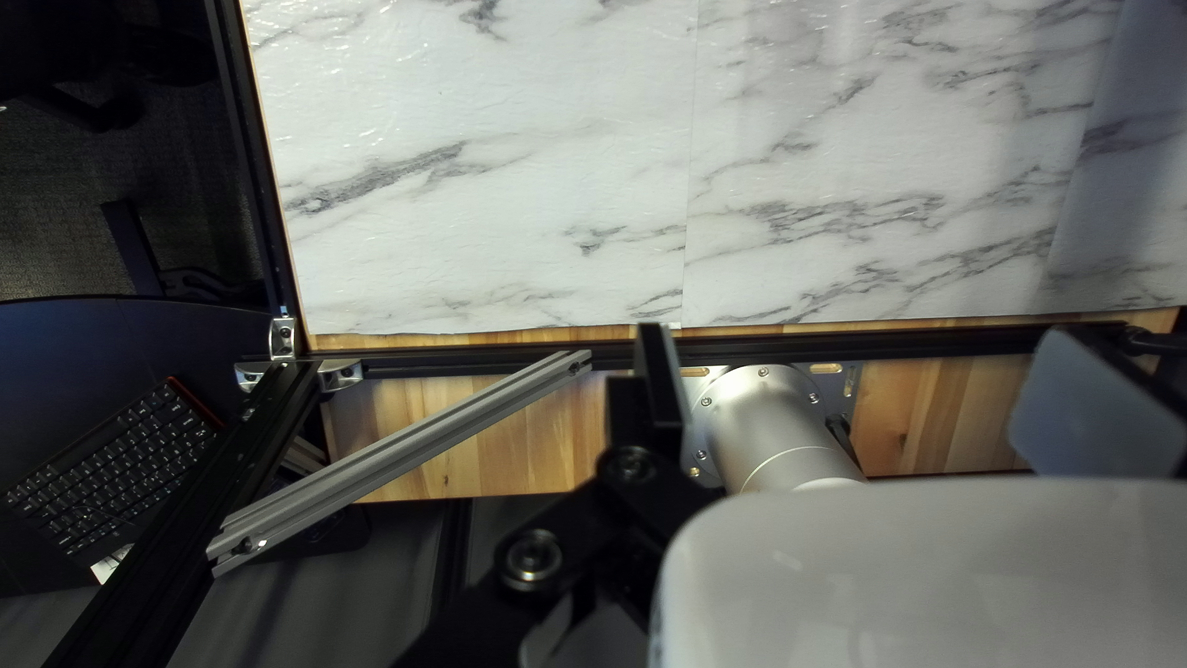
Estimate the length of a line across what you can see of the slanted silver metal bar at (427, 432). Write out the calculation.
True size ≈ 28.6 cm
Edge pixels: (207, 554), (574, 352)
Apparent size = √((574 − 207)² + (554 − 352)²) = 419 px
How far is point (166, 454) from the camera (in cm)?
76.0
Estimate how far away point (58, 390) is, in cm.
73.9
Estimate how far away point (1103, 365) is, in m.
0.12
